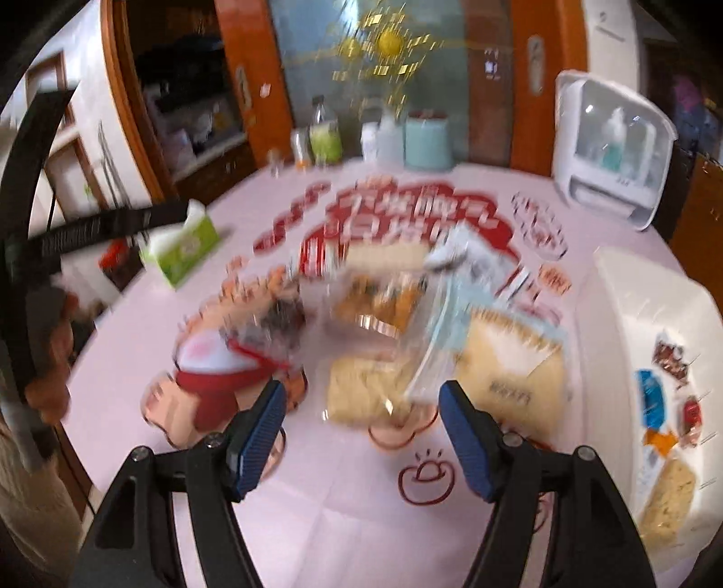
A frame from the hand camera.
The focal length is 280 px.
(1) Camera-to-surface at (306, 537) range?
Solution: Approx. 16.0 cm.
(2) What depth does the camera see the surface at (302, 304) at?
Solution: Approx. 32.4 cm.
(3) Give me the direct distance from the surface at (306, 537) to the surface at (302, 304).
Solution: Approx. 24.9 cm.
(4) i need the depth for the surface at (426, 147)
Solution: Approx. 51.6 cm.
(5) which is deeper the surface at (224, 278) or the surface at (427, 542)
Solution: The surface at (224, 278).
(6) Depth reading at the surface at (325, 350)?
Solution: Approx. 27.8 cm.
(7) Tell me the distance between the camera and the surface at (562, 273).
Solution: Approx. 30.6 cm.
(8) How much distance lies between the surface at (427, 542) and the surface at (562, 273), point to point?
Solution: Approx. 35.6 cm.
